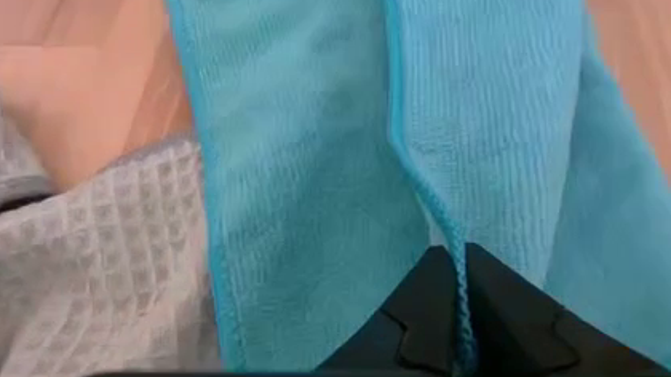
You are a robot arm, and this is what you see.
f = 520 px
- The point at x=211, y=96 — depth? Roughly is fine.
- 19 cm
- The point at x=134, y=146 — depth? Roughly is fine.
- 20 cm
- The point at x=523, y=122 — depth? Roughly is fine.
- 14 cm
- The point at x=226, y=192 — depth? Roughly is fine.
- 16 cm
- The point at x=21, y=87 — depth? Roughly is fine.
- 22 cm
- The point at x=395, y=227 — depth? Roughly is fine.
- 15 cm
